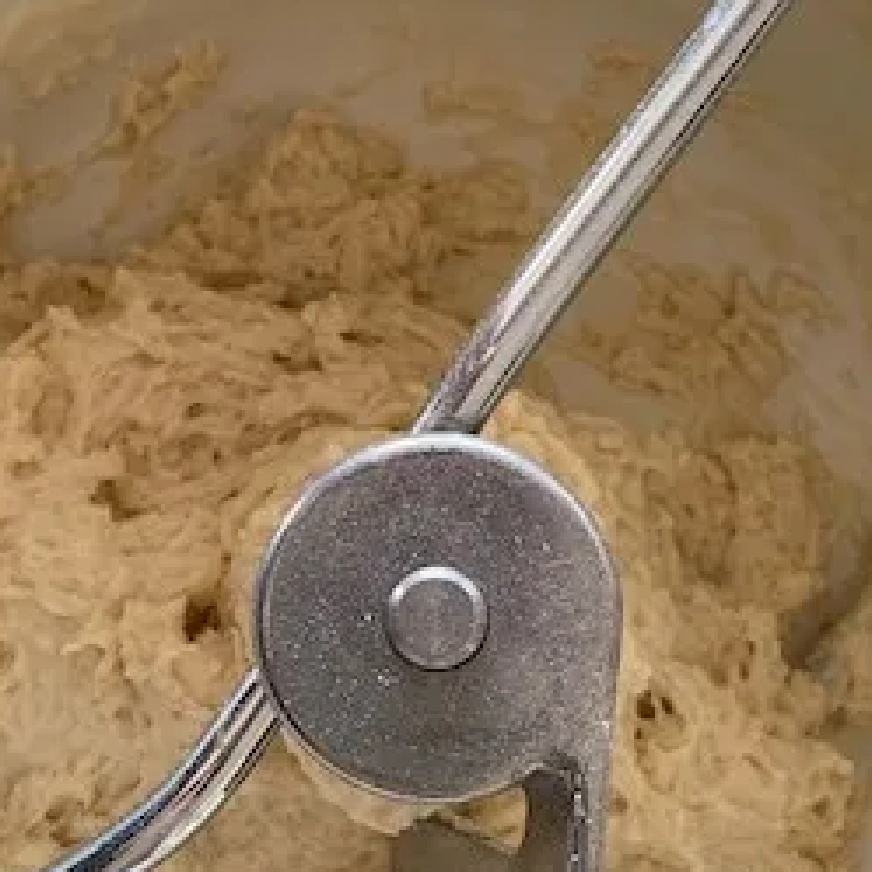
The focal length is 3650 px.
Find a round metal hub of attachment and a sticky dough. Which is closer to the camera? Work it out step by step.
Round metal hub of attachment: pixel (436, 618), depth ~ 40.0 cm
Sticky dough: pixel (180, 485), depth ~ 48.4 cm
Comparison: 40.0 < 48.4
Closer to the camera: round metal hub of attachment
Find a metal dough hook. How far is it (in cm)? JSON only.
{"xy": [453, 621], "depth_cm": 40.0}
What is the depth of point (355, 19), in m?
0.491
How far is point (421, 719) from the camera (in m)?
0.403
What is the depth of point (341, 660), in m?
0.403
